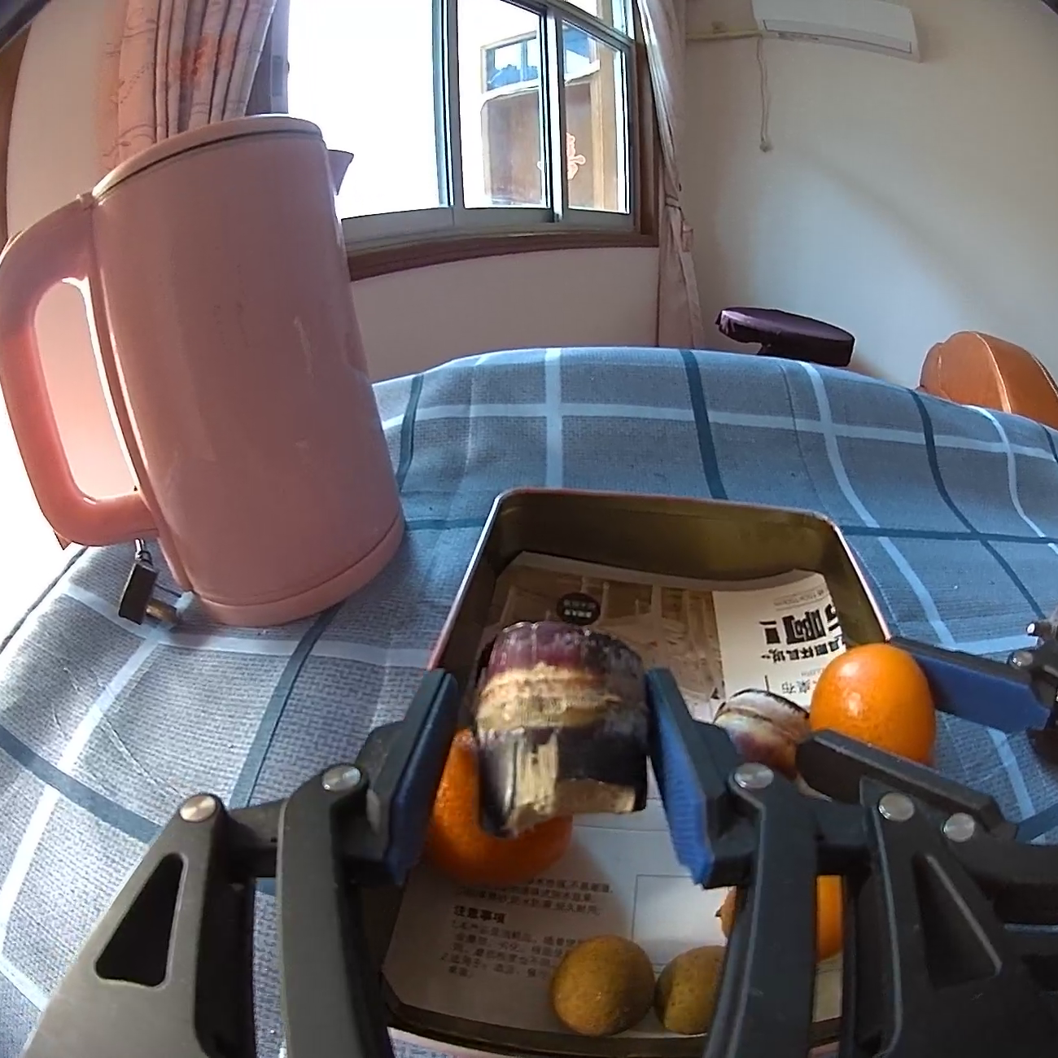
The real width of the dark brown fruit @ <561, 718> is roughly 0.037 metres.
From the pink kettle @ <204, 259> to the stool @ <788, 336> it is 2.024 metres.
